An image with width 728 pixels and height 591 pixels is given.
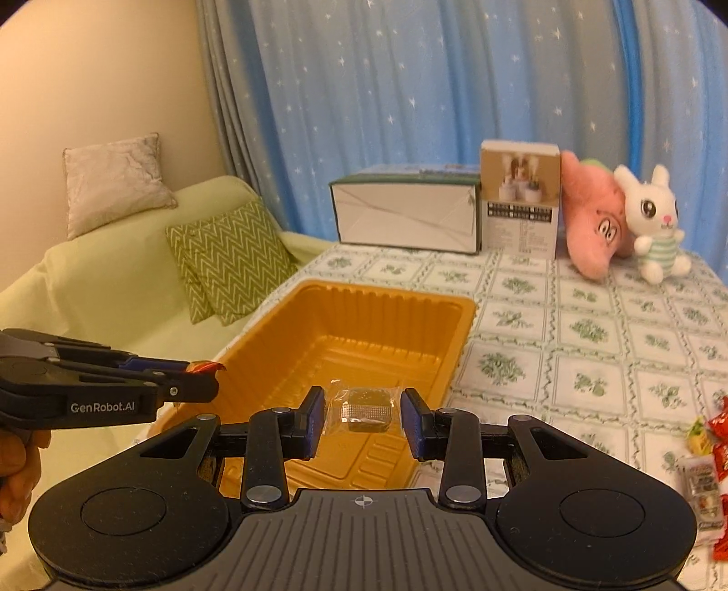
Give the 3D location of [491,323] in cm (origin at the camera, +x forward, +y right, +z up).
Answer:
(39.4, 15.7, -1.0)

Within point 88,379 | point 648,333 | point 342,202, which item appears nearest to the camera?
point 88,379

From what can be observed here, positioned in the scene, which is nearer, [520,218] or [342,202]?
[520,218]

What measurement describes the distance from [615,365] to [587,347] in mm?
42

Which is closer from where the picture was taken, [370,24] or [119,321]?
[370,24]

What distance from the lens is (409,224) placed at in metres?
0.577

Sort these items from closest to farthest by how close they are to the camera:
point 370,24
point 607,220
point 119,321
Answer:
point 607,220 < point 370,24 < point 119,321

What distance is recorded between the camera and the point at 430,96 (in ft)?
2.445

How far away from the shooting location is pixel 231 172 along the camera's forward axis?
145.8 centimetres

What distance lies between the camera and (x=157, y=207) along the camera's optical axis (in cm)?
107.5

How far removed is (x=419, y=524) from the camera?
4.9cm

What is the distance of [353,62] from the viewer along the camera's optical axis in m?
0.825

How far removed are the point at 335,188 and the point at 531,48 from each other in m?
0.571

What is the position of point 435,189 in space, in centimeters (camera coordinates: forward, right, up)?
(52.2, 12.0, 20.5)

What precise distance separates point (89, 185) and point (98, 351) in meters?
1.208

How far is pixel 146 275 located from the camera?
1064mm

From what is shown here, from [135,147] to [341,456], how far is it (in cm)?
142.5

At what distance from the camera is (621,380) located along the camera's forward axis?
0.279 meters

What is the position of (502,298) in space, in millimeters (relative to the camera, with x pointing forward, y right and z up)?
(436, 190, 23)

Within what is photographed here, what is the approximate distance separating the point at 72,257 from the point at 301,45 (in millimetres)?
1091

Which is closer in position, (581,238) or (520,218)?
(581,238)

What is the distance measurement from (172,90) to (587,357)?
1737 mm

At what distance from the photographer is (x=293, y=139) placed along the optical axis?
1.165 meters
